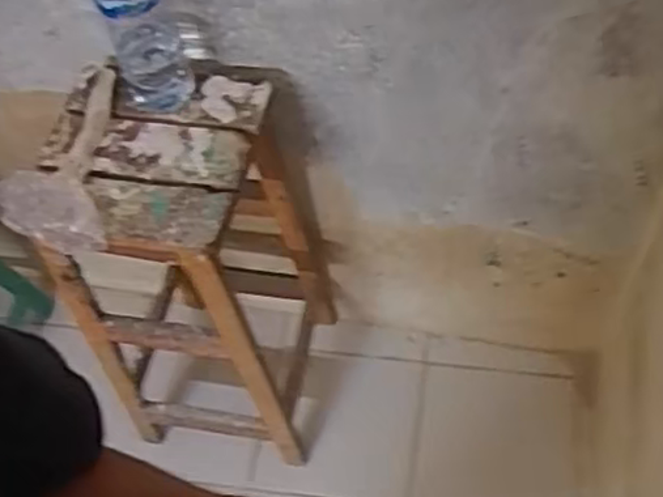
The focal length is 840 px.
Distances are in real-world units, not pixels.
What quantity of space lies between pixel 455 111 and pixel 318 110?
20.4 cm

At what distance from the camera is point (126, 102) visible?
1185 mm

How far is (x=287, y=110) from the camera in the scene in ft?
4.12

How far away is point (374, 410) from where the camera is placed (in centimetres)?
160.8

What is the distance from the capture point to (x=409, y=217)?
139.9 cm

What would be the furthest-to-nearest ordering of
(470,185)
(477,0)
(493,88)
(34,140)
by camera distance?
(34,140) > (470,185) > (493,88) > (477,0)

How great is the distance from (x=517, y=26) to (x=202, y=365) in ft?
3.20

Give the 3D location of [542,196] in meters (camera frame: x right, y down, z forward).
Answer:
(0.320, -0.079, 1.267)

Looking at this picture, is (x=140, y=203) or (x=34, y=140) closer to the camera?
(x=140, y=203)

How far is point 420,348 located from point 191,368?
46.5 centimetres

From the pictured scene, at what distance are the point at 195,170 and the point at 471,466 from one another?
2.552 feet

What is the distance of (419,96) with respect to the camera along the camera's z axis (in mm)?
1185

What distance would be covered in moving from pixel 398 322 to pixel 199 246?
2.232 ft

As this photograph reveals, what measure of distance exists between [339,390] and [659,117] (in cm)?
82.4

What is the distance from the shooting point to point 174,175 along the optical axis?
1106 millimetres

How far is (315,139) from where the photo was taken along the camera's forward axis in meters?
1.29

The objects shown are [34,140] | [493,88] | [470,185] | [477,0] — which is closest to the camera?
[477,0]

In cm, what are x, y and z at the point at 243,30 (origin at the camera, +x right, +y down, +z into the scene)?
(-12.0, -29.9, 116.0)

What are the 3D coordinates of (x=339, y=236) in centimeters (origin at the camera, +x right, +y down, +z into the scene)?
(1.4, -2.2, 148.8)

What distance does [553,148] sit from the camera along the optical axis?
1196mm

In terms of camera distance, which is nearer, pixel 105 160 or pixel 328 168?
pixel 105 160

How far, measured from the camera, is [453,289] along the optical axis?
1.53 metres

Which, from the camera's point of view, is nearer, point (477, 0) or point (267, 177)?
point (477, 0)
